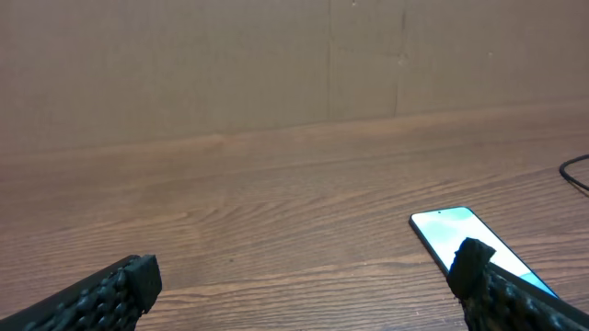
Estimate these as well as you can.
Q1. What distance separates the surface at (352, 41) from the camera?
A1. 22.5 inches.

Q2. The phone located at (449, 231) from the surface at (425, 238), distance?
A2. 1.2 inches.

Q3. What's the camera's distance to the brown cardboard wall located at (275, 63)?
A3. 22.6 inches.

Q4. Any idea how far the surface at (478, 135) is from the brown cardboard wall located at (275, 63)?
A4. 15.7 inches.

